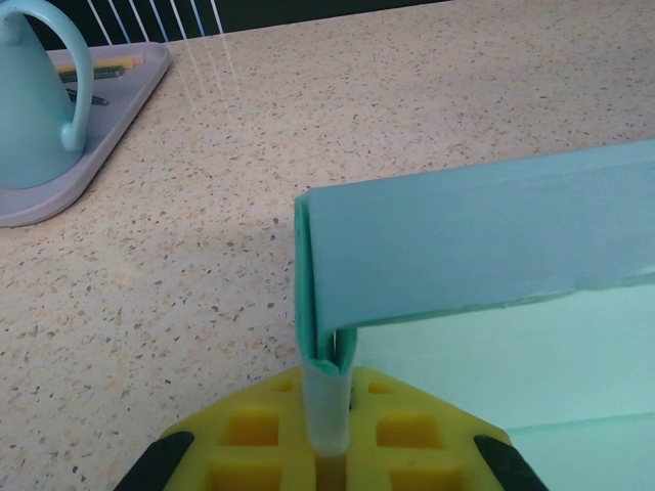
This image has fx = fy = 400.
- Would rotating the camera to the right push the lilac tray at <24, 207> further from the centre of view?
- Yes
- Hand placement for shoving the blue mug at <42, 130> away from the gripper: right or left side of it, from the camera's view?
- Right
